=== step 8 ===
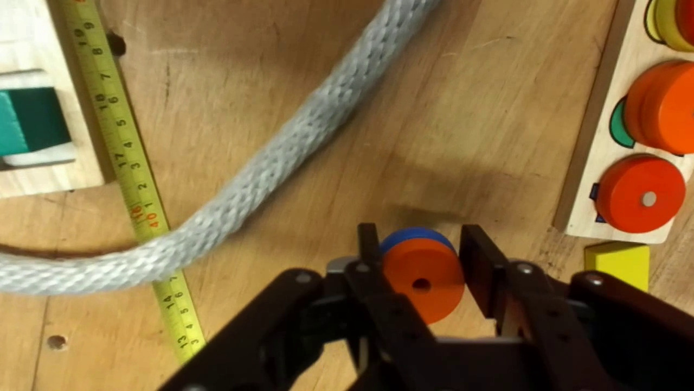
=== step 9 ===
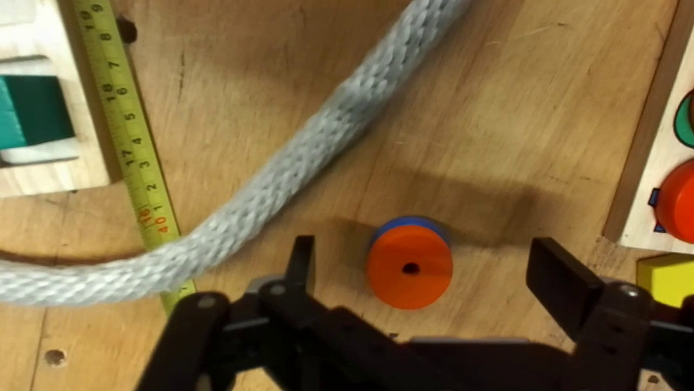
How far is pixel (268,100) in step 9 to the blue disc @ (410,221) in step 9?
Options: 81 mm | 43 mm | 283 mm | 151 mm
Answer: 81 mm
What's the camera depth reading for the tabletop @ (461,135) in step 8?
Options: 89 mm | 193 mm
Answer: 193 mm
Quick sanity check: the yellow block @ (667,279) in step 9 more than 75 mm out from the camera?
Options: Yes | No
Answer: Yes
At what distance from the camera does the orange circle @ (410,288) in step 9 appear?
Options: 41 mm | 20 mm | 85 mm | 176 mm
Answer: 176 mm
